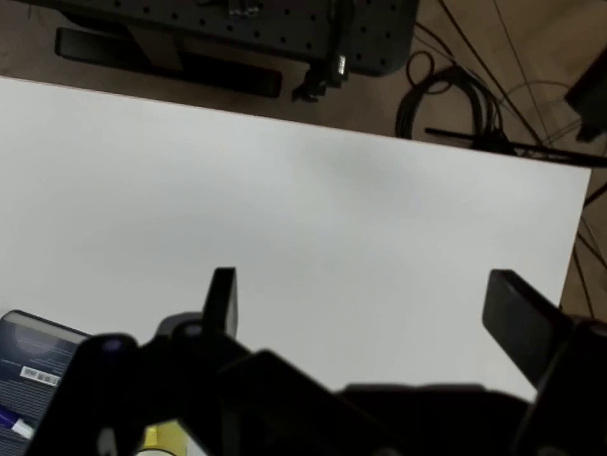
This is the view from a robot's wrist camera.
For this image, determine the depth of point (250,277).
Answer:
About 664 mm.
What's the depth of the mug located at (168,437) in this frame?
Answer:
About 612 mm.
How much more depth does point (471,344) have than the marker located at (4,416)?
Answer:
About 185 mm.
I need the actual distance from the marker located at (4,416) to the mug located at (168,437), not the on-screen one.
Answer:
About 210 mm.
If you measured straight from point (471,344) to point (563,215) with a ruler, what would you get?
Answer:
About 247 mm.
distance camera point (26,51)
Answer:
About 1259 mm.
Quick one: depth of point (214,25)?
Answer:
About 566 mm.
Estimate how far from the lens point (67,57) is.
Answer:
About 1195 mm.
